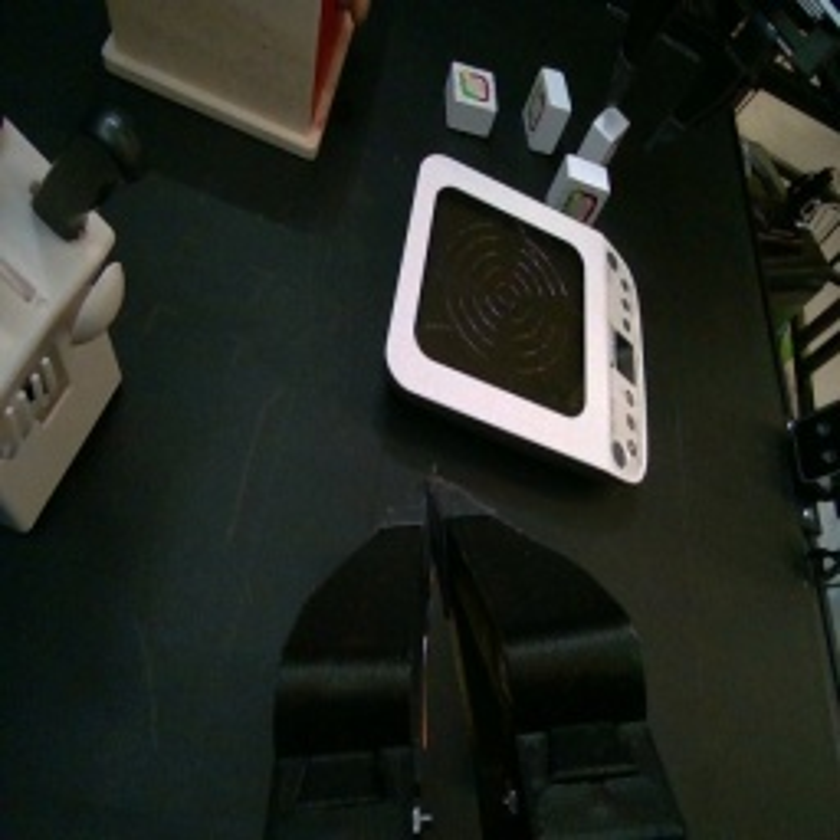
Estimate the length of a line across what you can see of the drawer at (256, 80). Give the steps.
True size ≈ 15.9 cm
Opposite edges: (129, 80), (339, 80)
Size in the image = 339 - 129 = 210 px
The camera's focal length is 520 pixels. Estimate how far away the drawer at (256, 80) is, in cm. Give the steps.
Distance = focal length · true size / size in the image = 520 · 15.9 / 210 = 39.4 cm
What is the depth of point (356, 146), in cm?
42.3
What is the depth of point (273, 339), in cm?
34.1
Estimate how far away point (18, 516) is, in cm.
24.7
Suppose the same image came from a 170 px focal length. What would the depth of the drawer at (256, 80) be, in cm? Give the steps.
Distance = focal length · true size / size in the image = 170 · 15.9 / 210 = 12.9 cm
